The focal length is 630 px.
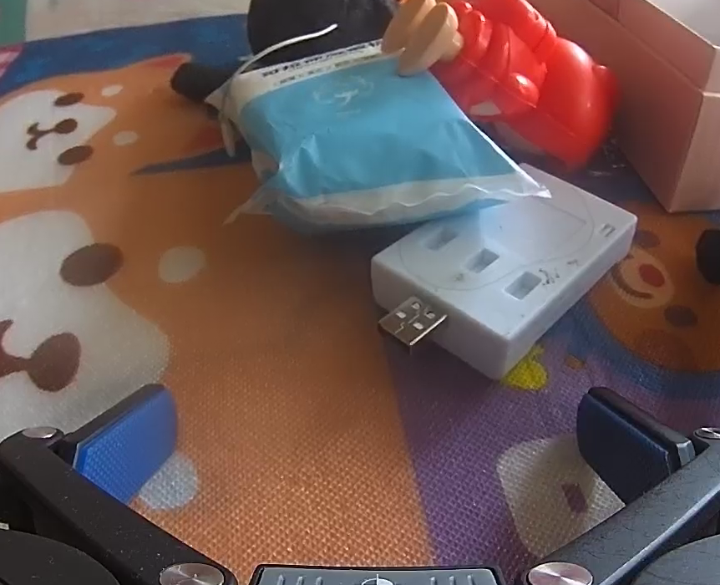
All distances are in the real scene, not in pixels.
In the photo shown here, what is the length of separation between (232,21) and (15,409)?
0.980ft

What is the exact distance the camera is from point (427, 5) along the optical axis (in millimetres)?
182

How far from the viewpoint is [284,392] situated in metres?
0.164

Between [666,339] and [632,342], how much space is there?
0.47 inches

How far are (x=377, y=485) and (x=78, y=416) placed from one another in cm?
8.1

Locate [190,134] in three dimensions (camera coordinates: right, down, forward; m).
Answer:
(-0.075, -0.069, 0.263)

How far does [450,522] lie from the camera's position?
0.444ft

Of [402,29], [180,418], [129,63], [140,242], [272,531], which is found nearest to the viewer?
[272,531]

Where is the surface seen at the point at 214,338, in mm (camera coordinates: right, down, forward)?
(-42, 13, 177)

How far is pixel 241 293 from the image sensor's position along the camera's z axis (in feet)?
0.625

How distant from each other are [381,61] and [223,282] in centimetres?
8.6

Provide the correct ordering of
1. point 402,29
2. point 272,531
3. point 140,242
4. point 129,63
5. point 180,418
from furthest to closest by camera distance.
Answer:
point 129,63 > point 140,242 > point 402,29 > point 180,418 > point 272,531

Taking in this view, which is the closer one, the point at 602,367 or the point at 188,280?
the point at 602,367

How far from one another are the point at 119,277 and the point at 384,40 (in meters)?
0.116

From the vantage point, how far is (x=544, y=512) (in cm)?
13.5

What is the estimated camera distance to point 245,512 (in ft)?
0.451

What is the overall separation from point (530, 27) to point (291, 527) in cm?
17.2

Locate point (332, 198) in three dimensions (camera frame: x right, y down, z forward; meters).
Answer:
(-0.007, -0.025, 0.168)

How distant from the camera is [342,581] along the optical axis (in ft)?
0.204

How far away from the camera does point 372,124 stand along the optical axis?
17.2cm

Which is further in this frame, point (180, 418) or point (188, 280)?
point (188, 280)

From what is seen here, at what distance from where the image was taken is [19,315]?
18.2 cm
